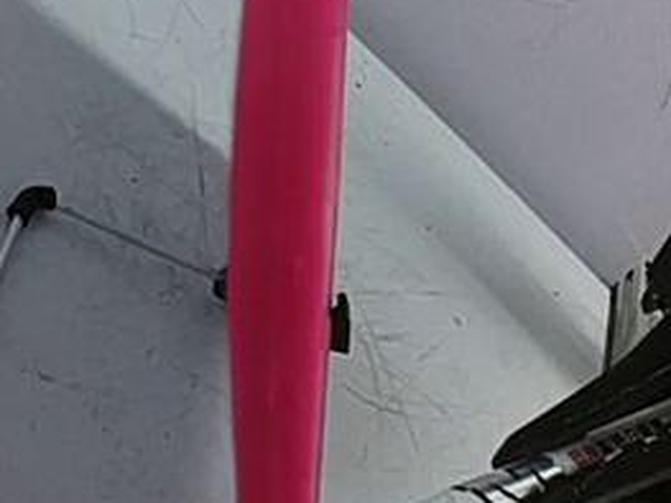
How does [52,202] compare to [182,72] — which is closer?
[52,202]

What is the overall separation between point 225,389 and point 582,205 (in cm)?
46.9

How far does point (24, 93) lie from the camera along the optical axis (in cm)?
41.3

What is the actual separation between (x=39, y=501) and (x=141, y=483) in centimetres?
4.6

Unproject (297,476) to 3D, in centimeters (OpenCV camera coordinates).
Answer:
(-0.3, 1.9, 7.3)

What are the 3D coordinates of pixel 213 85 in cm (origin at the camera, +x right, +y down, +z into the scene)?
(-7.6, -10.3, 53.2)

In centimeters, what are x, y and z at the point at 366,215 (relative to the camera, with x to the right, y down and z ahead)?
(2.0, -2.3, 55.6)

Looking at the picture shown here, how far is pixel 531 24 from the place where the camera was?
70.6cm

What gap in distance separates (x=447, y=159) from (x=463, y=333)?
194 millimetres

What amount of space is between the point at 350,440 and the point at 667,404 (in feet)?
0.753

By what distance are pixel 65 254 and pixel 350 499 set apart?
17.1 centimetres

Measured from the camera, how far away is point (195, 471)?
13.57 inches

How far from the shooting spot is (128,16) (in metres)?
0.519

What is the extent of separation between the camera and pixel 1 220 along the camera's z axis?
356 millimetres

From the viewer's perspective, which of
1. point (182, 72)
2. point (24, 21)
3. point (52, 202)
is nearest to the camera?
point (52, 202)

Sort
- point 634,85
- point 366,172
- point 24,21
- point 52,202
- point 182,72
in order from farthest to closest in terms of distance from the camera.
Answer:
point 634,85 > point 366,172 > point 182,72 > point 24,21 > point 52,202

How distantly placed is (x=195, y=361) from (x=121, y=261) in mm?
57

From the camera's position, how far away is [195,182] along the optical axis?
0.462m

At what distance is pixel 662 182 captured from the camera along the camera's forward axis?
723 millimetres

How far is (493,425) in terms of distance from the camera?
0.503m

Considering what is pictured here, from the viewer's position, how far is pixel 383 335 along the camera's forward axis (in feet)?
1.595

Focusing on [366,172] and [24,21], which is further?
[366,172]

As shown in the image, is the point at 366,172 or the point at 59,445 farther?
the point at 366,172
